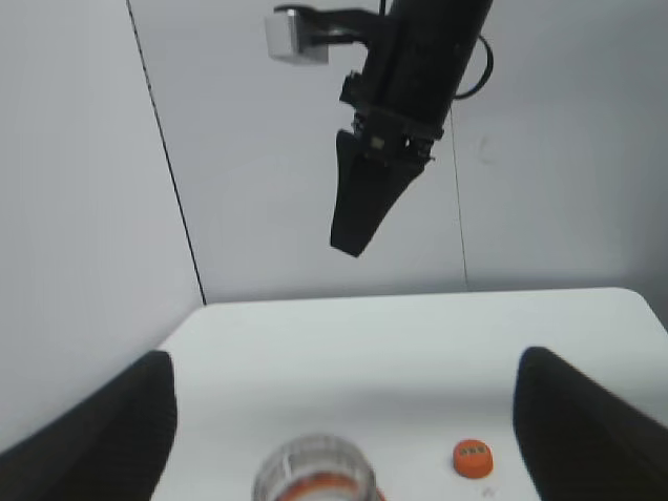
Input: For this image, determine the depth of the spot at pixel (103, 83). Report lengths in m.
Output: about 0.622 m
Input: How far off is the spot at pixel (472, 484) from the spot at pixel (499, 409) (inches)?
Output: about 3.6 in
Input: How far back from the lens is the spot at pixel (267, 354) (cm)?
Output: about 60.6 cm
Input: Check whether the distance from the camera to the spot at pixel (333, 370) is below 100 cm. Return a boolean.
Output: true
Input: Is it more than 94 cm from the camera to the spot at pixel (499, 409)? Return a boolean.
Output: false
